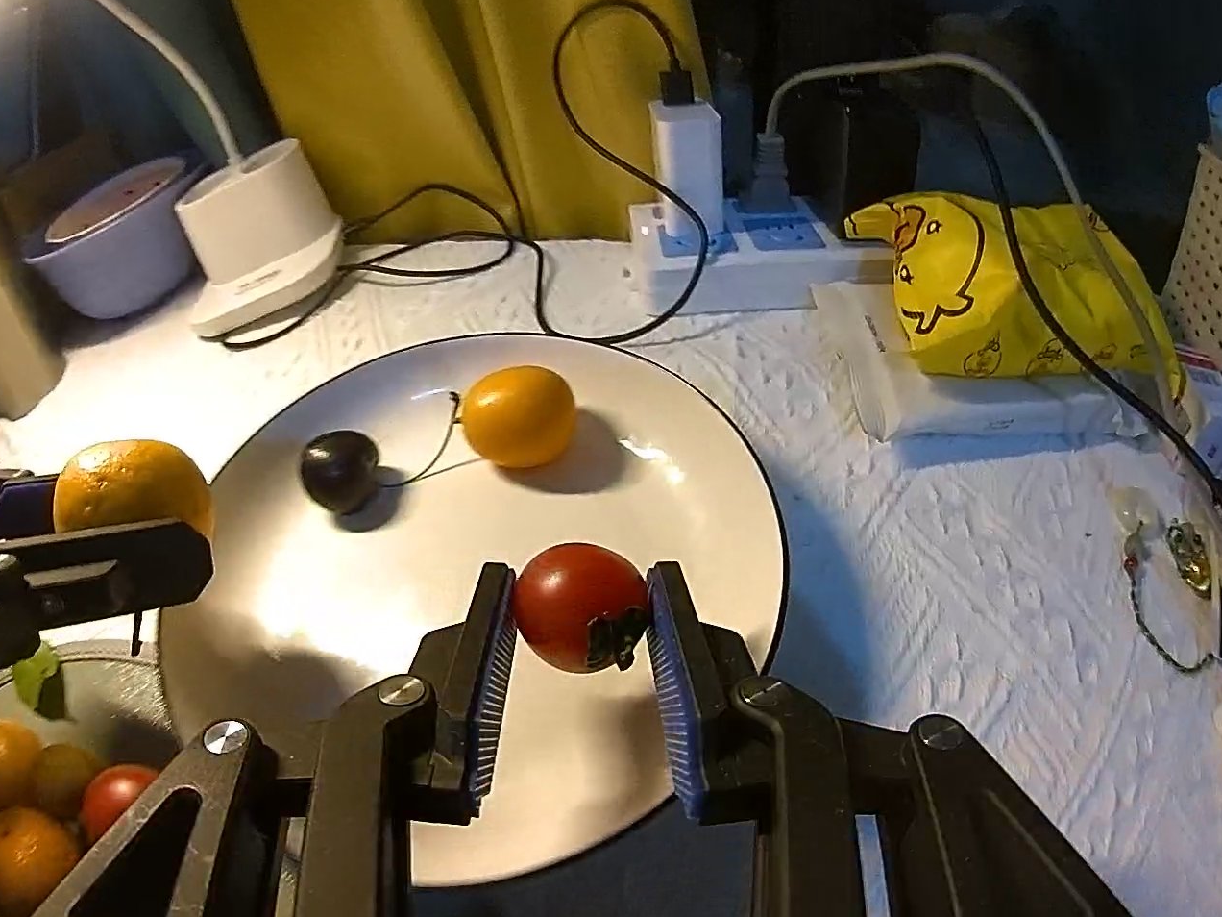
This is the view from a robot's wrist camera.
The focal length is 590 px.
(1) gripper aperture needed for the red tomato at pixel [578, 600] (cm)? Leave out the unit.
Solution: 2.5
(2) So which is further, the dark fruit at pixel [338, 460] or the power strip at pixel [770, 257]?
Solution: power strip
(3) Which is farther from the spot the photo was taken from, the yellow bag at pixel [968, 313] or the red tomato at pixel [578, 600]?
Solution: yellow bag
